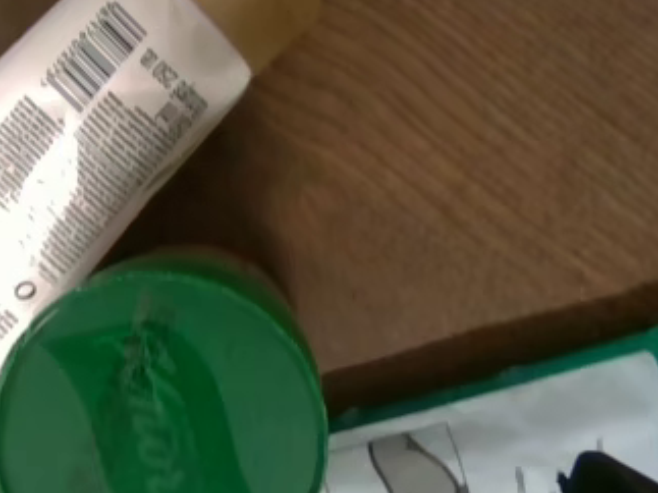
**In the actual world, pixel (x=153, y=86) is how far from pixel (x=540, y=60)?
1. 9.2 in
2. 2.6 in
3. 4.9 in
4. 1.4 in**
3

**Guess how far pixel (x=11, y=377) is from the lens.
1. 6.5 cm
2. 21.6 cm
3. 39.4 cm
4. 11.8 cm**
4

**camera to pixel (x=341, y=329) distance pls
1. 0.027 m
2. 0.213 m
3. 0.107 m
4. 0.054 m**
2

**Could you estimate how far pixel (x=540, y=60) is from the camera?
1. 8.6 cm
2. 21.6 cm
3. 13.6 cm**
2

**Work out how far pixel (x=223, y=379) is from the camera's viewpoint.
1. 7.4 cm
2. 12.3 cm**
2

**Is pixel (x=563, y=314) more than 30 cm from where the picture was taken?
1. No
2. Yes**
1

